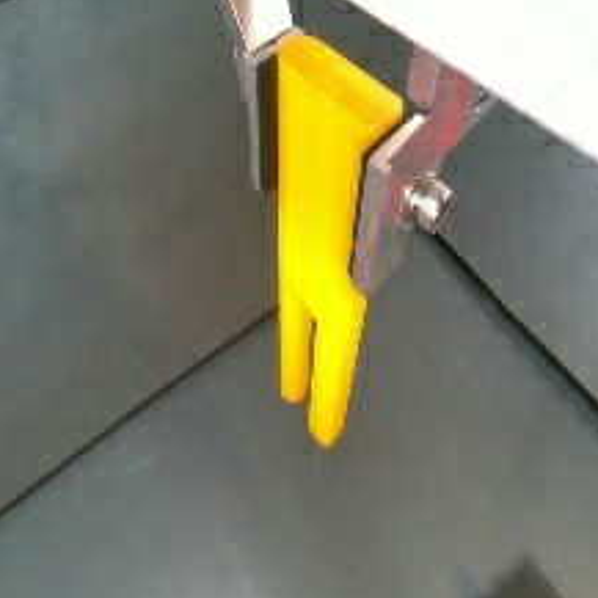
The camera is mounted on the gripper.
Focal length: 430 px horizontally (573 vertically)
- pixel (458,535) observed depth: 27.5 cm
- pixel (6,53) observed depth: 25.6 cm
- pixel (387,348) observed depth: 33.9 cm
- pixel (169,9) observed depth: 29.3 cm
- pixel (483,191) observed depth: 36.2 cm
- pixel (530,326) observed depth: 33.5 cm
